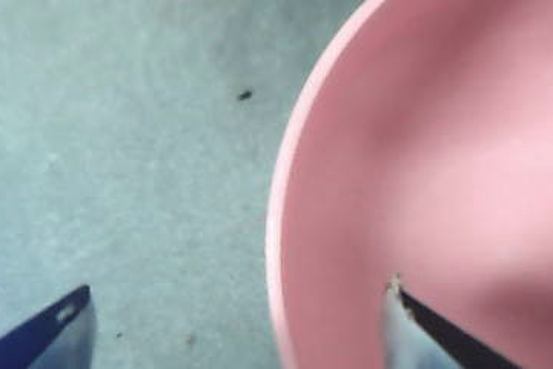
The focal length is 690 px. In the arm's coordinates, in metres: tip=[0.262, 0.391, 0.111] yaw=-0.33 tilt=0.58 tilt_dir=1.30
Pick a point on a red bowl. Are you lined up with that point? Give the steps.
Red bowl: pixel (501, 140)
Where the gripper would land: (248, 307)
Gap right in the picture ≈ 0.076 m
Gap up in the picture ≈ 0.049 m
Picture right, in the arm's axes = (cos(yaw), sin(yaw)) = (cos(-0.33), sin(-0.33)) = (0.946, -0.324)
Picture up, in the arm's axes = (-sin(yaw), cos(yaw)) = (0.324, 0.946)
Move = gap right × picture right + gap up × picture up = 0.076 × (0.946, -0.324) + 0.049 × (0.324, 0.946) = (0.088, 0.022) m
Target = tip + move = (0.262, 0.391) + (0.088, 0.022) = (0.350, 0.413) m
Length of the move = √(0.088² + 0.022²) = 0.091 m
Lined up (within 0.02 m)? 0.091 ≥ 0.02, so no
